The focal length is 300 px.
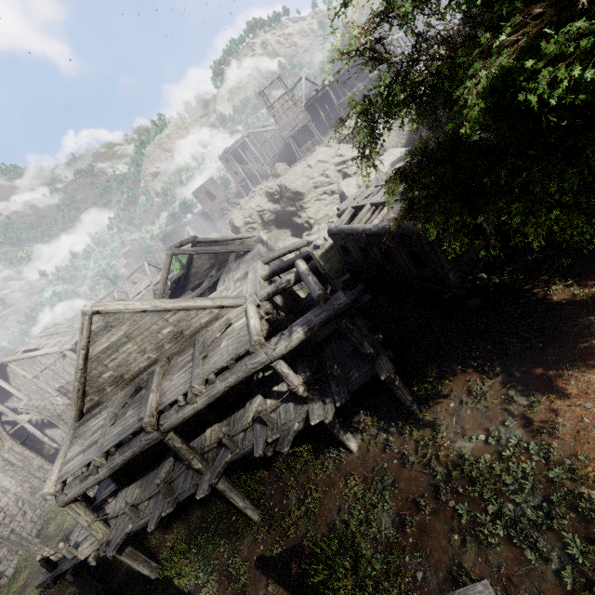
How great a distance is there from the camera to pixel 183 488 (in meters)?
9.82

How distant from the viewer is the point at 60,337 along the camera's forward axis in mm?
33375

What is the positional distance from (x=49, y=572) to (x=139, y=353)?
8.30 m

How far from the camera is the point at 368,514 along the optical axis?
8.38m

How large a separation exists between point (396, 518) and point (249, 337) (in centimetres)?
635

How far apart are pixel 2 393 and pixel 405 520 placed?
4092 cm

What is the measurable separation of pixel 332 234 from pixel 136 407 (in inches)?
549

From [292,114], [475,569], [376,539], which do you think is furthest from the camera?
[292,114]

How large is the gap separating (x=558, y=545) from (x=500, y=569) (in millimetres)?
1217

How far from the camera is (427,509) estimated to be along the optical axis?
7.55 metres

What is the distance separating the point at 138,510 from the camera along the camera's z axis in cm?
1019

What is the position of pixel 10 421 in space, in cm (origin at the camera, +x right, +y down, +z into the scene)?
(-3002, 1299, 3114)

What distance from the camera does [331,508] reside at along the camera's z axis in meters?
9.20

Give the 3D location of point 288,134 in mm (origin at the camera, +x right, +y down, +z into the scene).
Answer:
(-1040, -19212, 35031)

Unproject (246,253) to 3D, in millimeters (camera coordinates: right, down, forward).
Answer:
(-3308, -2883, 19422)

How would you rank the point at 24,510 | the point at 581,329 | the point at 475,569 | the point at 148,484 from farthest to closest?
the point at 24,510 → the point at 148,484 → the point at 581,329 → the point at 475,569

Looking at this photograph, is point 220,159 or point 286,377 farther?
point 220,159

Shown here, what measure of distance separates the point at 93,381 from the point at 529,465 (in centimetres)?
1378

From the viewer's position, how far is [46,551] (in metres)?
12.3

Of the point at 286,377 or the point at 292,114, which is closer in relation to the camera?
the point at 286,377

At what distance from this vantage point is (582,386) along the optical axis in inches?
294

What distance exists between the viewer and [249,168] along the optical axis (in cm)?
5725

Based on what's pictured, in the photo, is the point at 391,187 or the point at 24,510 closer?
the point at 391,187
